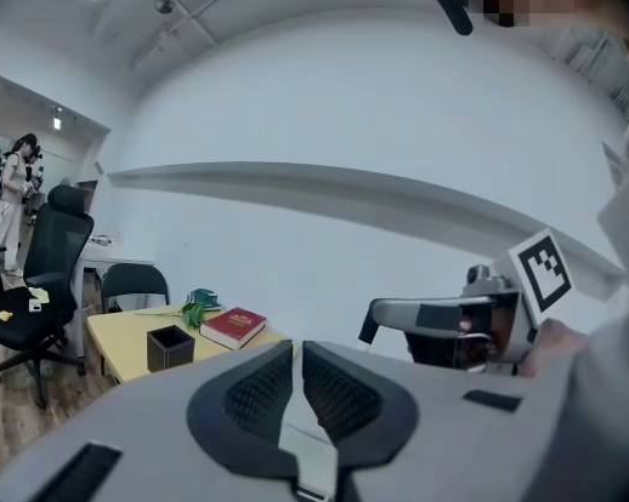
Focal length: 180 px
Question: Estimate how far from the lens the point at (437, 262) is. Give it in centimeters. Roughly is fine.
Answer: 70 centimetres.

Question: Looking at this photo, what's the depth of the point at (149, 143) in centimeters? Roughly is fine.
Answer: 116 centimetres.

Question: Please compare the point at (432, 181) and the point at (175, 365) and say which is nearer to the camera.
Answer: The point at (175, 365).

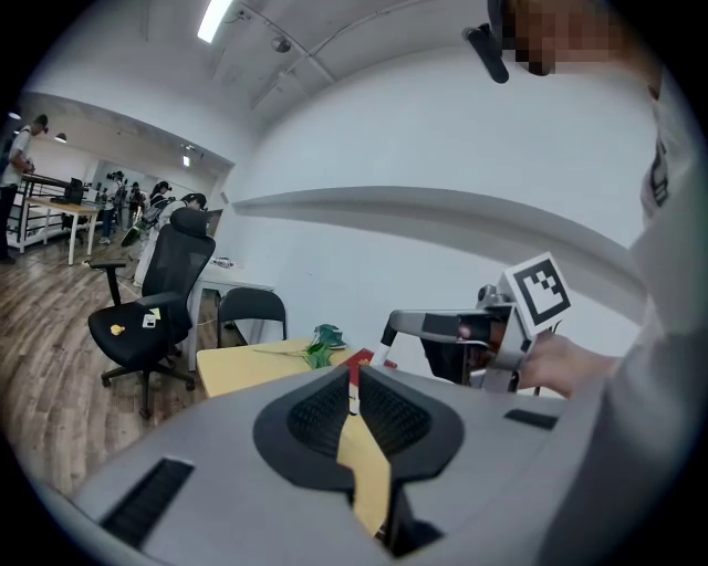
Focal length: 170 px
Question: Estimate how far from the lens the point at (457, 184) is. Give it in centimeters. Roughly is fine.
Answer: 49 centimetres.

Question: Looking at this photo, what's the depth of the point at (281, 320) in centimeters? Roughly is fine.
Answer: 110 centimetres.

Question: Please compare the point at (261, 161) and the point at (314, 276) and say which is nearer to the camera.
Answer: The point at (314, 276).

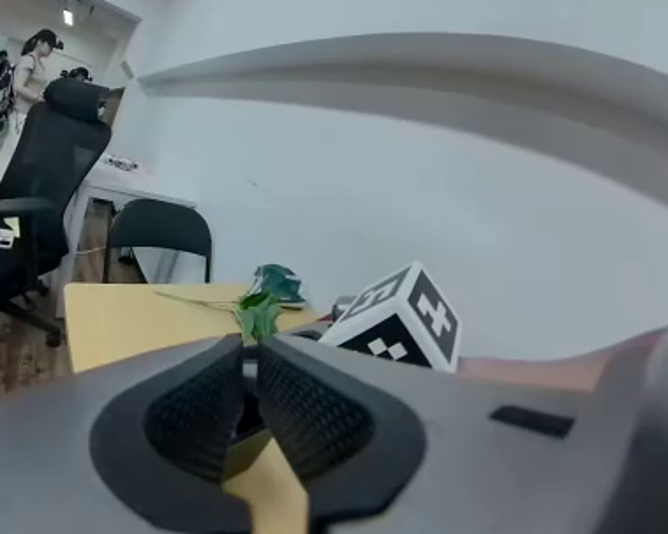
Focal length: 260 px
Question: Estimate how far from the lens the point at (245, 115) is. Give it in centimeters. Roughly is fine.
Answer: 101 centimetres.

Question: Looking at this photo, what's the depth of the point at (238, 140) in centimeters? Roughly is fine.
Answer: 103 centimetres.

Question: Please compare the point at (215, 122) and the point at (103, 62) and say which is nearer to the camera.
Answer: The point at (215, 122).

